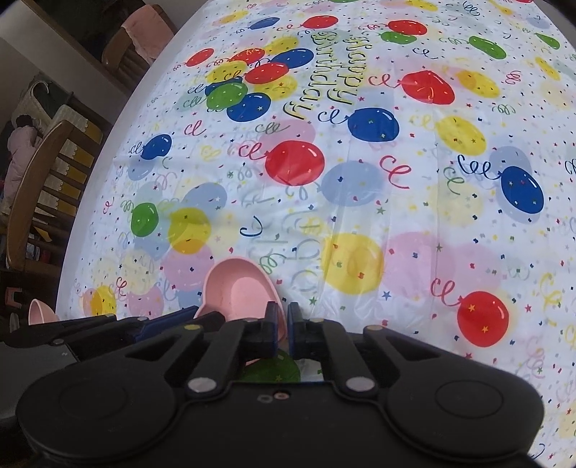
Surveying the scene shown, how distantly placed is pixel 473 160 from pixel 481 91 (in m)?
0.091

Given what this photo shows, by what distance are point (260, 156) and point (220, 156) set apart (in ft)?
0.144

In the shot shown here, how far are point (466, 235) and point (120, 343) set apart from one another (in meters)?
0.238

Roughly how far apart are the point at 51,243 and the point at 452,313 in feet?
6.690

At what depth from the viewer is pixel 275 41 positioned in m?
0.276

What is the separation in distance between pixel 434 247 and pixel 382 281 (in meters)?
0.043

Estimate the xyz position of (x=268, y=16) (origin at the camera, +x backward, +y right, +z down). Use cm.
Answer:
(-30.7, -2.2, -35.9)

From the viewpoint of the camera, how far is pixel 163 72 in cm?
34.8

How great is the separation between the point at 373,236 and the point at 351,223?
18mm

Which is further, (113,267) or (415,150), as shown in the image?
(113,267)

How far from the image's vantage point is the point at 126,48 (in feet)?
2.074

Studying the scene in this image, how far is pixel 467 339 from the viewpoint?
13.5cm

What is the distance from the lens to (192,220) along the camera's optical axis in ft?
0.751

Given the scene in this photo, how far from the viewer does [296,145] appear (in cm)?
21.5

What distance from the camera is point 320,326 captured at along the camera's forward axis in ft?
0.334

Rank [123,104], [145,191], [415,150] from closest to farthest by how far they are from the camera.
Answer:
[415,150], [145,191], [123,104]

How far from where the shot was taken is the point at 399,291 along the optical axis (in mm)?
158

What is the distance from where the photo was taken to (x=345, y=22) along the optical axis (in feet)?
0.822

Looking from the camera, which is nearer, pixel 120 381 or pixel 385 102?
pixel 120 381

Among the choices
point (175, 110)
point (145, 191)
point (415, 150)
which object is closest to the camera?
point (415, 150)

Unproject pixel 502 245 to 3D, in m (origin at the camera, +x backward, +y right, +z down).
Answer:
(-0.141, 0.154, 0.000)

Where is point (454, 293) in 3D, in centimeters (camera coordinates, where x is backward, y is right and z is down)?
(-14.6, 11.1, 3.1)

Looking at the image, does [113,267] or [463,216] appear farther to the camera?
[113,267]
